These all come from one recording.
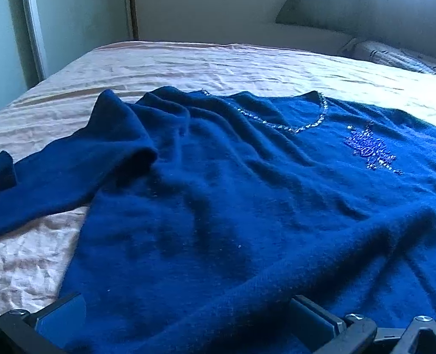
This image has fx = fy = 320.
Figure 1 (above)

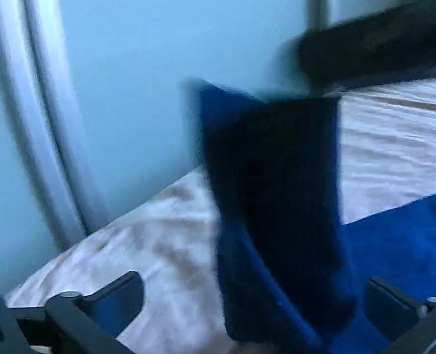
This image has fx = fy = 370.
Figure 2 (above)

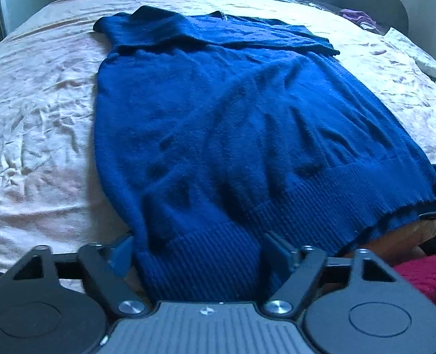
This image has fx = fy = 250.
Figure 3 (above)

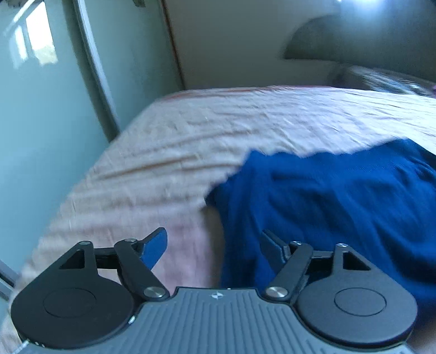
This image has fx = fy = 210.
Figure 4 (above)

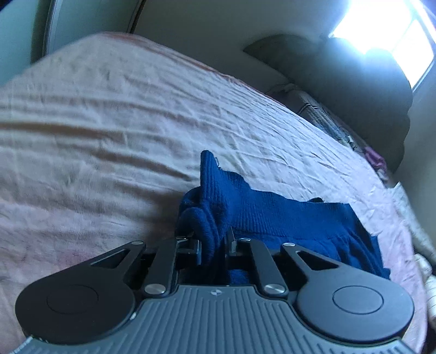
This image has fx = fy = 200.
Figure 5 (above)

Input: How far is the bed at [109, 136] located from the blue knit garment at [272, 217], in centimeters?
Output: 19.3
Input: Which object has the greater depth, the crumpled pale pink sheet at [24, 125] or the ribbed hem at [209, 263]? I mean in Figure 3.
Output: crumpled pale pink sheet
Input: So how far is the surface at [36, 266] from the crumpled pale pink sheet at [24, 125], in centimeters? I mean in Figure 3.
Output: 19.3
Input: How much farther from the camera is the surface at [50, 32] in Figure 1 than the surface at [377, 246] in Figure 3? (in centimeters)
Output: 75.7
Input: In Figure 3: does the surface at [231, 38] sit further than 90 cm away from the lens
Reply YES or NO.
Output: NO
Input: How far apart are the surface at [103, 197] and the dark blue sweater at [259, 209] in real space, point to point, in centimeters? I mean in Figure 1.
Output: 13.2
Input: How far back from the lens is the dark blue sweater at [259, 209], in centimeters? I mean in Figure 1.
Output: 25.7
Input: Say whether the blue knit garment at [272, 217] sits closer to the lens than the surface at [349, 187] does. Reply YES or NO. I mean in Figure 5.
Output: YES
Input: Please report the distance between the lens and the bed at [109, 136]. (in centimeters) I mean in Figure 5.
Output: 19.0
